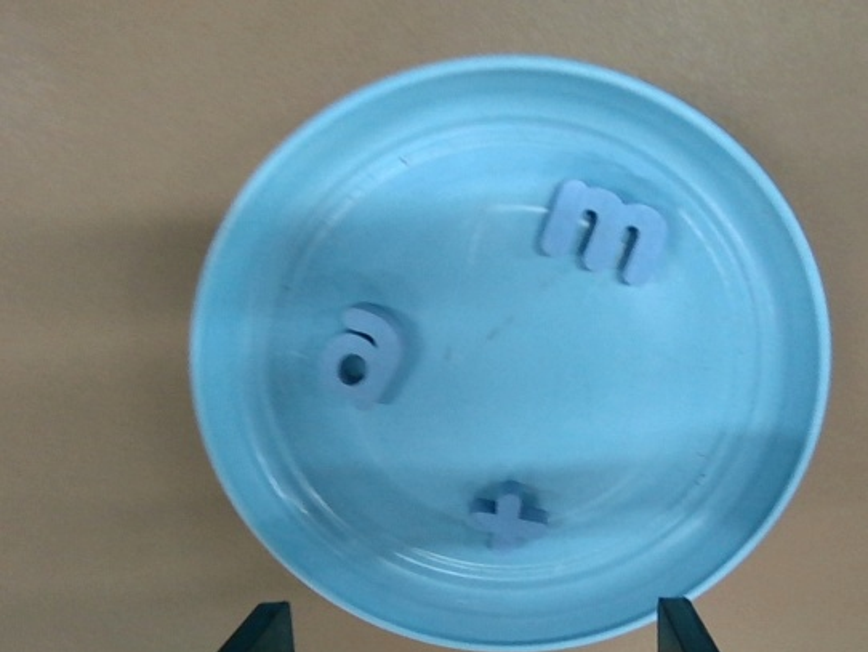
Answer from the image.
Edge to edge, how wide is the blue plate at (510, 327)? Just about 19.2cm.
